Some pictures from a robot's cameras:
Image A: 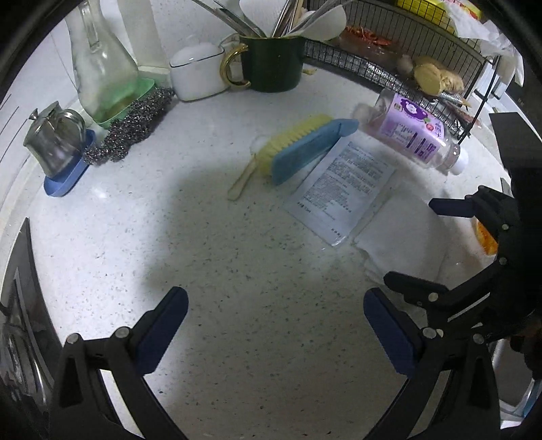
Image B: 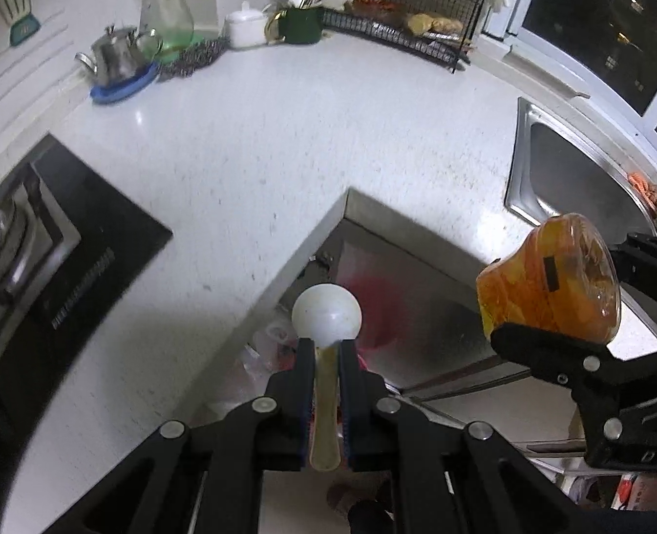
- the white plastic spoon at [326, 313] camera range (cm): 12
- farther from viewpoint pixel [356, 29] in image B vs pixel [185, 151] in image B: pixel [356, 29] in image B
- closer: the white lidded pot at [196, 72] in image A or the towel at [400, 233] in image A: towel
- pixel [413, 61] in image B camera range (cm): 45
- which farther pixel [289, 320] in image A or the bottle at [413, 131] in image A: bottle at [413, 131] in image A
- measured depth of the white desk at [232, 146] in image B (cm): 29
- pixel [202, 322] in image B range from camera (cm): 20
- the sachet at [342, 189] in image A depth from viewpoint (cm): 17
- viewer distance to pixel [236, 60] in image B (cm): 40
